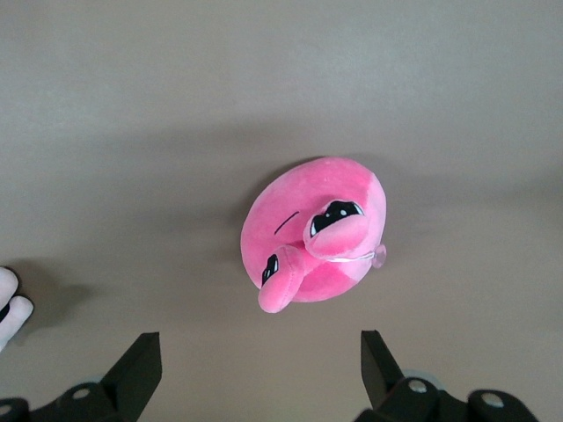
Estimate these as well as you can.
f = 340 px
Input: For this image, determine the depth of the surface at 296,126.
Output: The surface at 296,126 sits about 436 millimetres away.
Input: What is the depth value of the surface at 464,101?
Output: That's 416 millimetres.
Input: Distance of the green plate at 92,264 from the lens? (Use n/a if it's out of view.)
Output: n/a
Input: Give a pixel on a pink toy, and its distance along the optical axis in millimeters. (Use n/a if it's out of view.)
Output: 318,232, 291 millimetres
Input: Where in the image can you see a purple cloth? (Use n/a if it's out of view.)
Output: n/a
